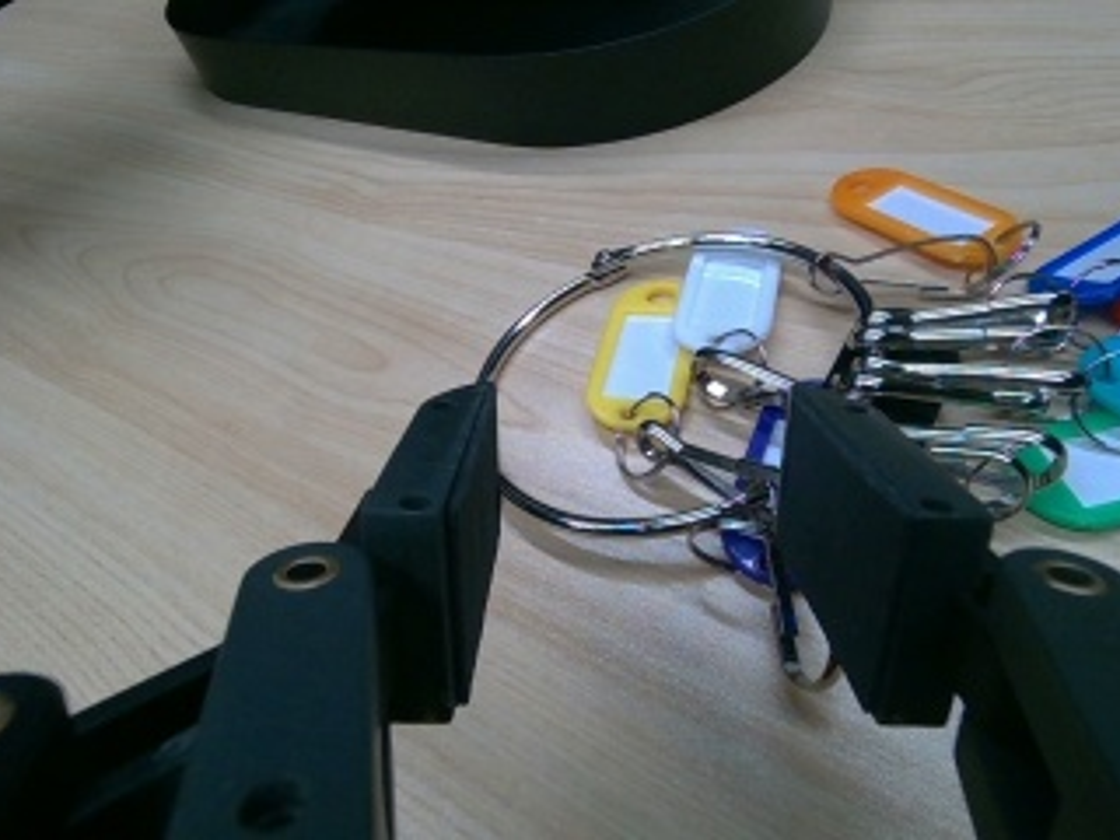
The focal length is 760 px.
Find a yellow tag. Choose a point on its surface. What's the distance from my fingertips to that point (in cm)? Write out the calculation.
Where the fingertips would meet: at (640, 464), depth ≈ 11.2 cm
Yellow tag: at (638, 365), depth ≈ 16.8 cm
Forward = object depth − fingertip depth = 16.8 − 11.2 = 5.6 cm
Right of the fingertips ≈ 0.4 cm
Down from the fingertips ≈ -1.8 cm
Total distance = √(forward² + right² + down²) = √(5.6² + 0.4² + (-1.8)²) = 5.9 cm
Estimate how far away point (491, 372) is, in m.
0.181
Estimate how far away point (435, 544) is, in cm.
7.2
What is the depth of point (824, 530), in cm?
8.8
